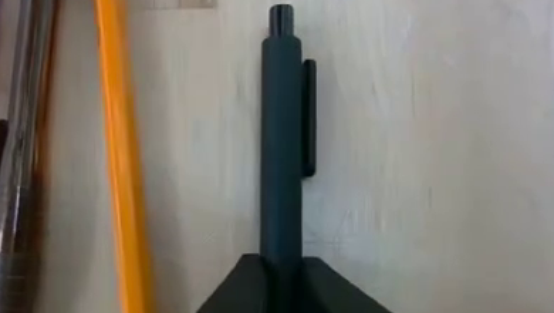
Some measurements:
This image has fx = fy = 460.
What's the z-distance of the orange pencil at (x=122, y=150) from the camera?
107 millimetres.
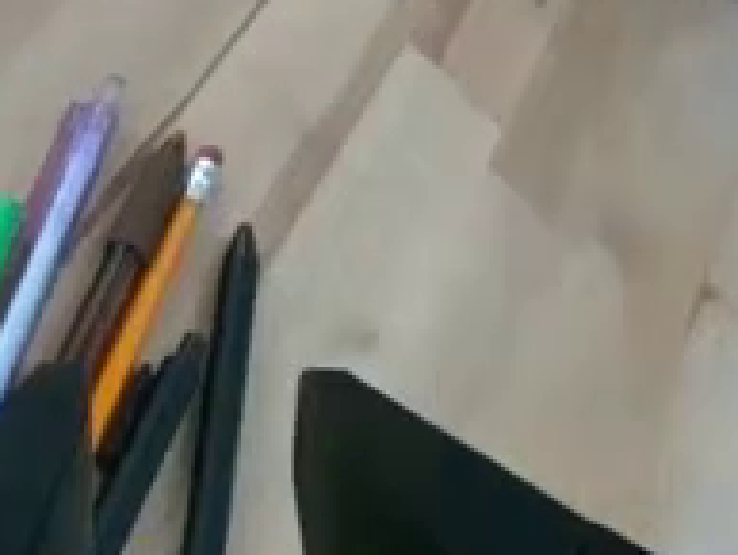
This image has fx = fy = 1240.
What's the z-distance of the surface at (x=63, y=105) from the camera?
334 millimetres.
